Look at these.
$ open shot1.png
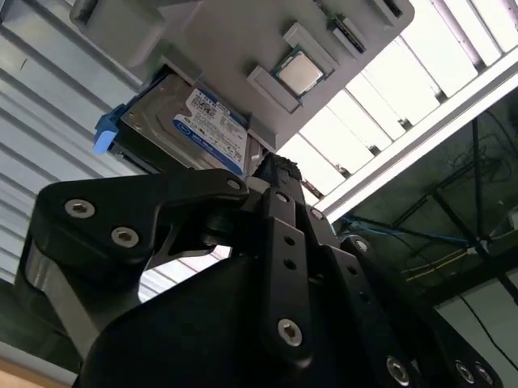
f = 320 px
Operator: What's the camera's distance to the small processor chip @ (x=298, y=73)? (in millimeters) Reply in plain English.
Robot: Somewhere near 287 mm.
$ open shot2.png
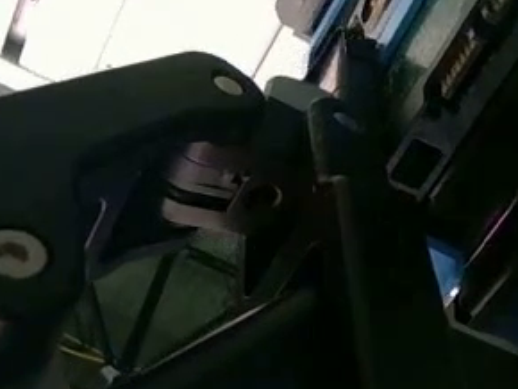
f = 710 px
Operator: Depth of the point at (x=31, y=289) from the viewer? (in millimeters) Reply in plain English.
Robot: Depth: 70 mm.
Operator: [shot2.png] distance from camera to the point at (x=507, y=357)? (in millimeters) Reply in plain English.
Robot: That's 89 mm.
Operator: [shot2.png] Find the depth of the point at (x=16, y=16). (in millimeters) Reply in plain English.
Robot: About 328 mm.
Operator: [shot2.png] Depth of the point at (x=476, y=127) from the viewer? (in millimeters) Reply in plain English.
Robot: I'd say 106 mm.
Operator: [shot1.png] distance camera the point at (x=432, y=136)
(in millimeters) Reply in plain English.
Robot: 334 mm or so.
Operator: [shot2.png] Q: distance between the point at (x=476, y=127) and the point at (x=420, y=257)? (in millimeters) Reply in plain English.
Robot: 28 mm or so.
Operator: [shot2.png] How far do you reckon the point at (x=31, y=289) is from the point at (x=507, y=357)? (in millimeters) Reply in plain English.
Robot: approx 58 mm
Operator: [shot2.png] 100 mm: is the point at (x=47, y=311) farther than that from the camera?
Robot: Nope.
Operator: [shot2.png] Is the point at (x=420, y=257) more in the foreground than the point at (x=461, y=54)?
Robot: Yep.
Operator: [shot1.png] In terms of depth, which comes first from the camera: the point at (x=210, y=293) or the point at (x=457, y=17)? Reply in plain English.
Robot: Looks like the point at (x=210, y=293).
